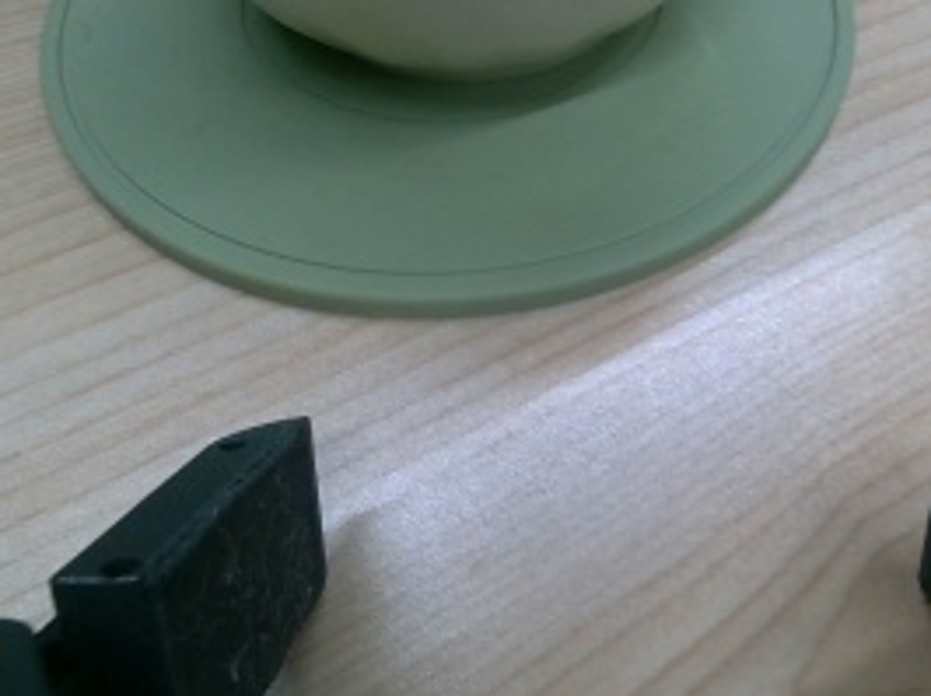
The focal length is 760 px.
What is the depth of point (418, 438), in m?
0.111
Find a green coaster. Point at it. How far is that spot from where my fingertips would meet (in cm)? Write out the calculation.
Where the fingertips would meet: at (615, 463), depth ≈ 11.2 cm
Green coaster: at (369, 190), depth ≈ 12.8 cm
Forward = object depth − fingertip depth = 12.8 − 11.2 = 1.6 cm
Right of the fingertips ≈ -4.0 cm
Down from the fingertips ≈ -4.5 cm
Straight-line distance = √(forward² + right² + down²) = √(1.6² + (-4.0)² + (-4.5)²) = 6.2 cm
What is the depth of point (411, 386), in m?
0.115
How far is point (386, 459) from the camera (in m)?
0.109
